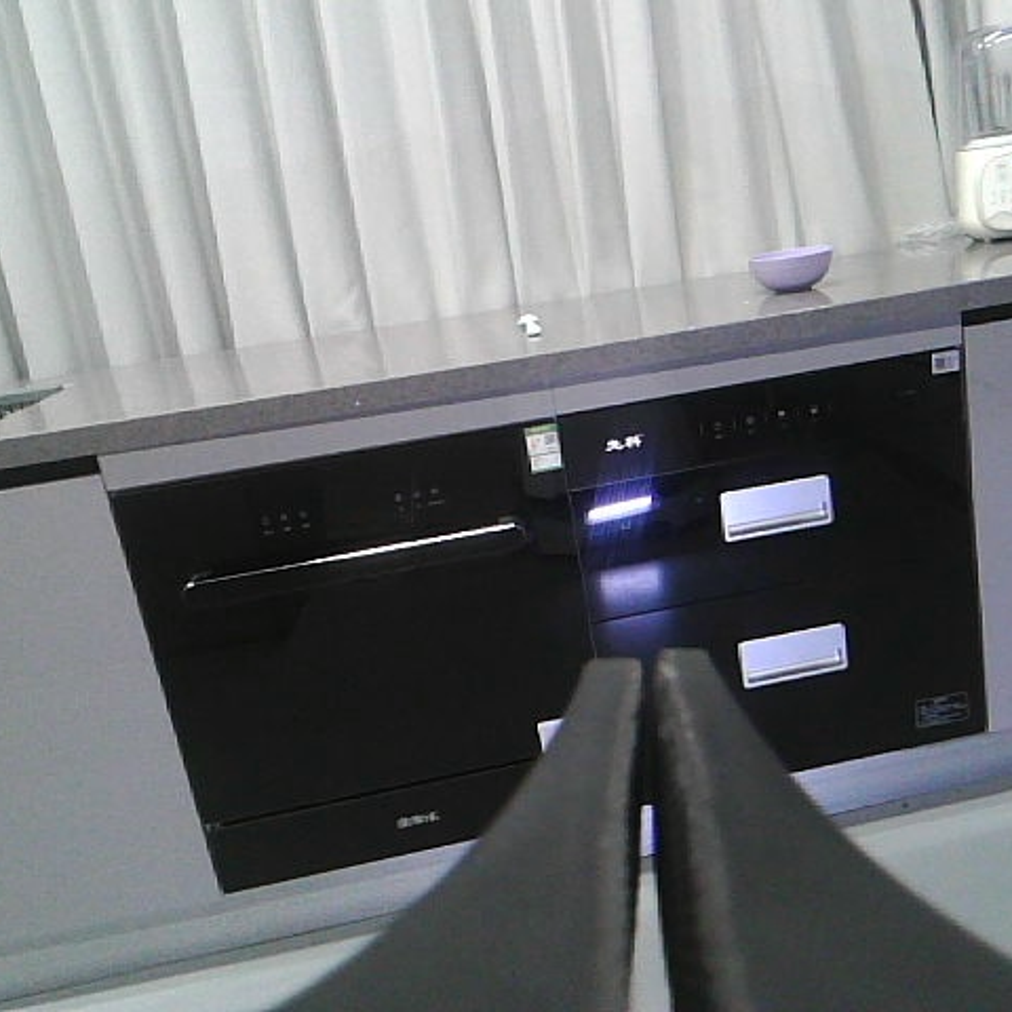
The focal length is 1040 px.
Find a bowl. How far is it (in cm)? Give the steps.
Location: (798, 268)
Edges: (754, 275), (829, 264)
Apparent size = √((829 - 754)² + (275 - 264)²) = 76 px
Physical size ≈ 11.4 cm
Depth = focal length × physical size / apparent size = 1040 × 11.4 / 76 = 156.0 cm
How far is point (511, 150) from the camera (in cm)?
190.7
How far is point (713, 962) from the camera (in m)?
0.072
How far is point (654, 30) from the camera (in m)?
1.907
